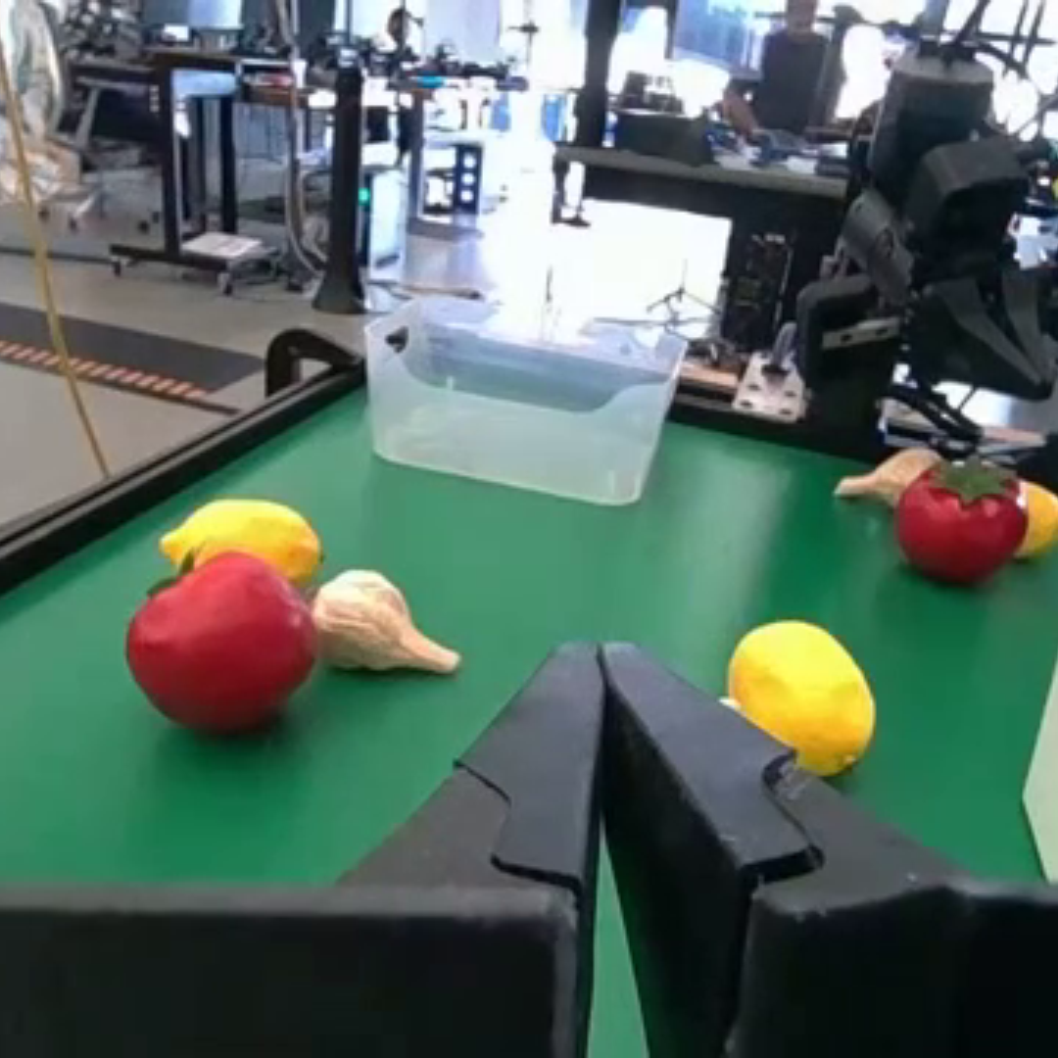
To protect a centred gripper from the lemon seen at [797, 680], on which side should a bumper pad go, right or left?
right

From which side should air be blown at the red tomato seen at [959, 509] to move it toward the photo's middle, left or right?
right

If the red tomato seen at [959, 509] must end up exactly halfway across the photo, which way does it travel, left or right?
left

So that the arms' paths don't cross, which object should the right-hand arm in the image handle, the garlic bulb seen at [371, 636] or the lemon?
the lemon

